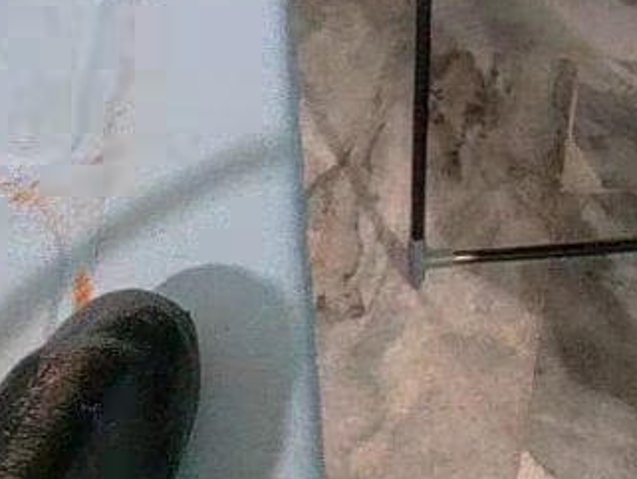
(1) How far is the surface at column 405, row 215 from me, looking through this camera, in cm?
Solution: Somewhere near 108.3 cm.
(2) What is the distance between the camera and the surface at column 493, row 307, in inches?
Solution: Somewhere near 38.9 in.
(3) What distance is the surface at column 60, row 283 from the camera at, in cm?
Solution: 12.1 cm or so.
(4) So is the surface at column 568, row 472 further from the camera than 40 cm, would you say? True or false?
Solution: True.
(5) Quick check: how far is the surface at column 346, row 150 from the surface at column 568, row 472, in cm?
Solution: Estimated: 54.1 cm.
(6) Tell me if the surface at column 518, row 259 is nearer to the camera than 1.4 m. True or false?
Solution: True.
